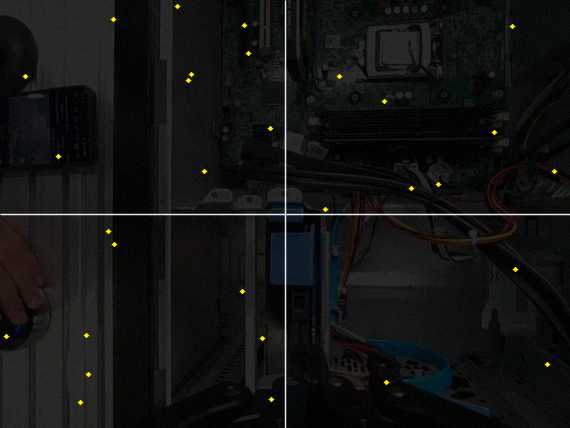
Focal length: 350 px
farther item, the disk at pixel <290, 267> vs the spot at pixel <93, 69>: the spot at pixel <93, 69>
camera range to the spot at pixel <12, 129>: 36 centimeters
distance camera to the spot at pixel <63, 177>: 36 centimeters
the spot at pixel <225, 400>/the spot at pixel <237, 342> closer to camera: the spot at pixel <225, 400>
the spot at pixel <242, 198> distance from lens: 18 centimeters
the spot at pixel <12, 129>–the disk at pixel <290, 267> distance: 36 centimeters
